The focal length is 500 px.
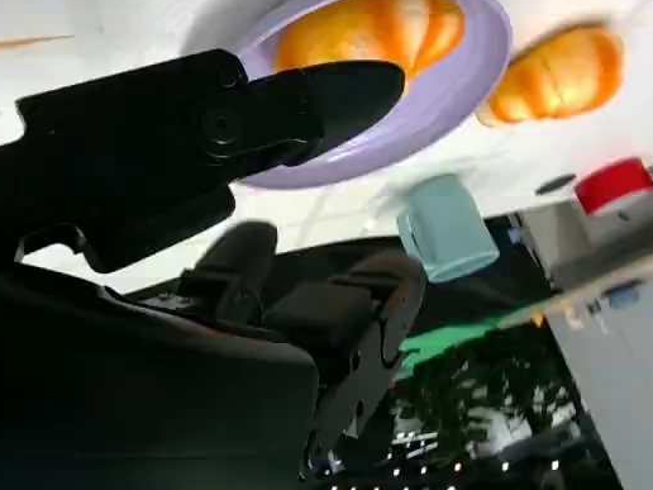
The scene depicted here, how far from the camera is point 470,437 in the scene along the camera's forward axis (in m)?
3.899

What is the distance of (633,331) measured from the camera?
219.3 centimetres

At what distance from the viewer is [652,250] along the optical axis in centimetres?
184.7

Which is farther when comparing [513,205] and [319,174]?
[513,205]

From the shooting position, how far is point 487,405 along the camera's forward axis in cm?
378.3

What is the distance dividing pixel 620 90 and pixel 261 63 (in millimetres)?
360

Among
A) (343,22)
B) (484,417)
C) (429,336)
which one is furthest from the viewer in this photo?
(484,417)

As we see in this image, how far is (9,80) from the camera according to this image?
0.232 meters

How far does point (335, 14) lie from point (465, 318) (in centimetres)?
91.3

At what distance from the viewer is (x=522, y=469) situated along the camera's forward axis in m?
4.056

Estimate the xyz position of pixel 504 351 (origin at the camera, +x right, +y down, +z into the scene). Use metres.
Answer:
(1.338, 0.803, 3.726)

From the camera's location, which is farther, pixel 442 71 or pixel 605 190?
pixel 605 190

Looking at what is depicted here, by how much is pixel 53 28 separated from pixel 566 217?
223.2 centimetres

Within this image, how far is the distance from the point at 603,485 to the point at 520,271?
3524 mm

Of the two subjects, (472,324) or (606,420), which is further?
(606,420)

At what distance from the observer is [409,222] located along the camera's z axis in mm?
521

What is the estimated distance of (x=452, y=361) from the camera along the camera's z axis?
3.913 meters

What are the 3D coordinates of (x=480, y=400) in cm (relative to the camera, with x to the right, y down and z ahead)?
(118.2, 120.0, 380.4)

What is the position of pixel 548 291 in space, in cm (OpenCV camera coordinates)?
(53.3, 11.3, 118.5)

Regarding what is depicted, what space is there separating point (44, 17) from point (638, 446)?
110.90 inches

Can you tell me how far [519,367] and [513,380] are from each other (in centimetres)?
10.9

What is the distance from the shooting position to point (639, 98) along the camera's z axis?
0.478 m

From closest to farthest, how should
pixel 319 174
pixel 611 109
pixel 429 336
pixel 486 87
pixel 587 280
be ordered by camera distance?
pixel 486 87
pixel 319 174
pixel 611 109
pixel 429 336
pixel 587 280
